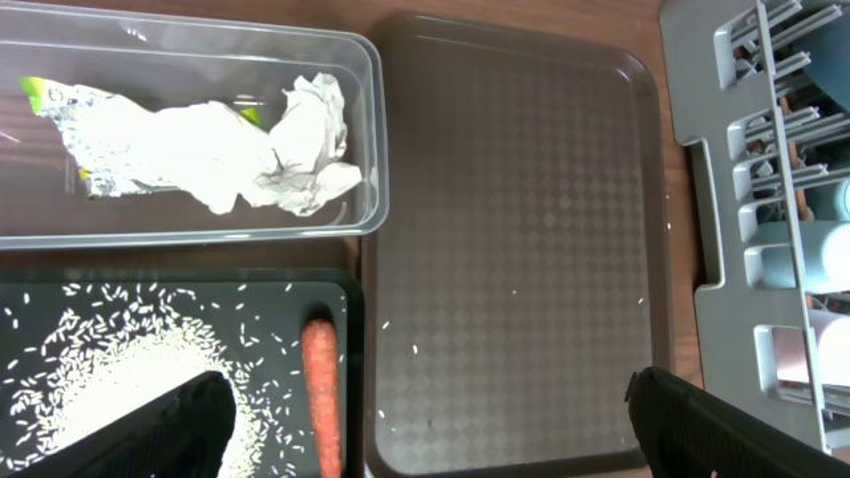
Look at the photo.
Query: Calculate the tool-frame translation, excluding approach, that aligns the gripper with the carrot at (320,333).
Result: 7.9 cm to the left and 13.2 cm down.
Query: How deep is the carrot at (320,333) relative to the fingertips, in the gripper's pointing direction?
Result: 18.7 cm.
